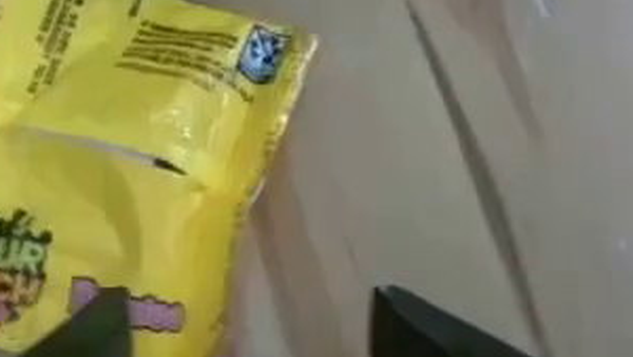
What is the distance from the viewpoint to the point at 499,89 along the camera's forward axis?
0.471 feet

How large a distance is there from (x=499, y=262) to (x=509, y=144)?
2.3 centimetres

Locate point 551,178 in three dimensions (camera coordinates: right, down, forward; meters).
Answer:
(0.043, 0.000, 0.138)

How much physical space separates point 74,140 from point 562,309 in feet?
0.312

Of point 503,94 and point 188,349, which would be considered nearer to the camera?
point 188,349

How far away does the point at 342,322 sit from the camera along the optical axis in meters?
0.130

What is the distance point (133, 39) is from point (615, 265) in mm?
101

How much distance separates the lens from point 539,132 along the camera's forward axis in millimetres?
141

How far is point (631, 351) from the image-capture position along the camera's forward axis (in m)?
0.129

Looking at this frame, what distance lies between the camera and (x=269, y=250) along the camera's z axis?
134mm

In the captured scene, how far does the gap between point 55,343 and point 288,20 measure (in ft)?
0.299

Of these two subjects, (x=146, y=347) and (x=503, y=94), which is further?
(x=503, y=94)

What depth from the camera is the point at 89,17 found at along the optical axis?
140mm

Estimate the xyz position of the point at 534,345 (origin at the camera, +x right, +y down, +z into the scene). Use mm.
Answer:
(38, 30, 130)

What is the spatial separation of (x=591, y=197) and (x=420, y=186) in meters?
0.031

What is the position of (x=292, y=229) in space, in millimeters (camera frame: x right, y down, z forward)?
(-5, 10, 135)

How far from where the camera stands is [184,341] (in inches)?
4.77

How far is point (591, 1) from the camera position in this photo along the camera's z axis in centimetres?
14.9

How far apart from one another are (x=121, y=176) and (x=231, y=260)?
0.026 meters

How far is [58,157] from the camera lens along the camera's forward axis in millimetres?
126

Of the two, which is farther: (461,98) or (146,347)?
(461,98)
